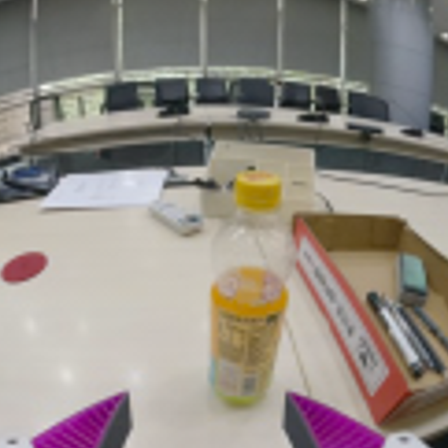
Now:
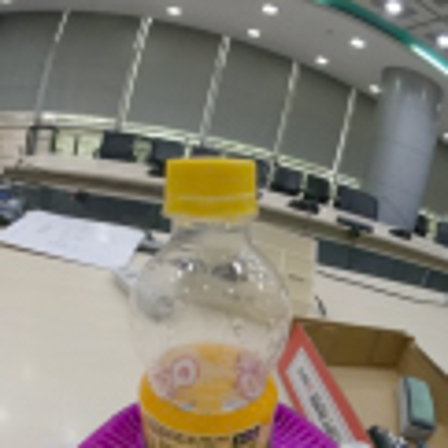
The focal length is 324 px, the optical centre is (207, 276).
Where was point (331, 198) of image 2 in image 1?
[343, 105]
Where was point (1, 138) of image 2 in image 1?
[5, 121]
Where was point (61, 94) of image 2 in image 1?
[52, 64]
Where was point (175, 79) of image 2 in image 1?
[162, 22]
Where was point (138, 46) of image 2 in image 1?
[116, 2]
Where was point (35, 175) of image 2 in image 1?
[50, 145]
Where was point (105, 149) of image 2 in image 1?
[111, 103]
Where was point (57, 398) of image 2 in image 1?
[126, 303]
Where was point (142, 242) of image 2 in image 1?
[167, 179]
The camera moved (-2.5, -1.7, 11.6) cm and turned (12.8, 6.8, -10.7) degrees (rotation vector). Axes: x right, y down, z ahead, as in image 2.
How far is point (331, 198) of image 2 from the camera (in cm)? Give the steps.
In image 1: (343, 105)
Lens distortion: too large to triangulate
Depth: about 595.2 cm
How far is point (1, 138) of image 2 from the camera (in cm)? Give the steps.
In image 1: (5, 121)
Lens distortion: too large to triangulate
Depth: about 416.1 cm
